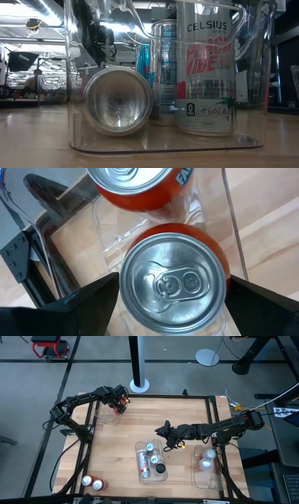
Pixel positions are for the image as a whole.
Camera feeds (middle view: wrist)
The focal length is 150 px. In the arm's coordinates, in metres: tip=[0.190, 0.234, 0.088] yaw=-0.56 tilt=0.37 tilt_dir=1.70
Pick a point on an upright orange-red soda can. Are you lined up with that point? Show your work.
Upright orange-red soda can: at (175, 284)
Where the gripper would land: (165, 280)
Error right in the picture ≈ 0.010 m
Error up in the picture ≈ 0.004 m
Picture right, in the arm's axes = (cos(yaw), sin(yaw)) = (cos(-0.56), sin(-0.56)) = (0.847, -0.531)
Picture up, in the arm's axes = (-sin(yaw), cos(yaw)) = (0.531, 0.847)
Move = error right · picture right + error up · picture up = 0.010 · (0.847, -0.531) + 0.004 · (0.531, 0.847) = (0.011, -0.002) m
Goal = tip + move = (0.190, 0.234) + (0.011, -0.002) = (0.201, 0.232) m
Distance to move = √(0.011² + (-0.002)²) = 0.011 m
Lined up (within 0.02 m)? 0.011 < 0.02, so yes
